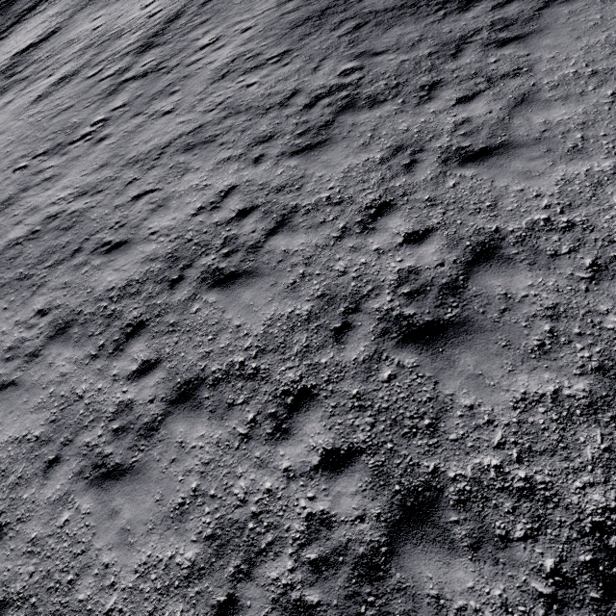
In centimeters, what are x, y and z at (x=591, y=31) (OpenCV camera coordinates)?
(646, -630, 702)

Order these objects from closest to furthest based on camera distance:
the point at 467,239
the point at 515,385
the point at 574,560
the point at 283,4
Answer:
the point at 574,560 → the point at 515,385 → the point at 467,239 → the point at 283,4

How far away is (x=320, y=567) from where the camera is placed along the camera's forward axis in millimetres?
3939

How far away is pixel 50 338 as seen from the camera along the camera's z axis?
734cm

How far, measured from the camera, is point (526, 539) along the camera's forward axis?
3.55 meters

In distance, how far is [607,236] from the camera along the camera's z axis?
4.82m

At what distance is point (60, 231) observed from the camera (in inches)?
377

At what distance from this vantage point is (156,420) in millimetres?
5547

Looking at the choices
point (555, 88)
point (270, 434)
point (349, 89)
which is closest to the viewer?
point (270, 434)

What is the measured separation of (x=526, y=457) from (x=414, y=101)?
7.97 meters

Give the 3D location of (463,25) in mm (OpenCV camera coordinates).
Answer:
(4329, -7868, 8578)

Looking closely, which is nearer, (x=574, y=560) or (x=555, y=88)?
(x=574, y=560)

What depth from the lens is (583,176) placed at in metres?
5.40

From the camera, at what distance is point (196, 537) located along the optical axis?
447cm

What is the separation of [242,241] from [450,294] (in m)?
4.57

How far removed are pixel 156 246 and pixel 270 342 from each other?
447 centimetres

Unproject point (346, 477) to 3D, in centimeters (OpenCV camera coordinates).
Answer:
(55, 239, 433)

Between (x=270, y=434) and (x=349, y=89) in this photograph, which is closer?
(x=270, y=434)

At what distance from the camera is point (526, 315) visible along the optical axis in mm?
4645

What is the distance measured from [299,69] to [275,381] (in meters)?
10.3

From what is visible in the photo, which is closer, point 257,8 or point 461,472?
point 461,472

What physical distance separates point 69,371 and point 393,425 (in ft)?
22.2

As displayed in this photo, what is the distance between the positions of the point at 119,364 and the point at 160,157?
7273 mm
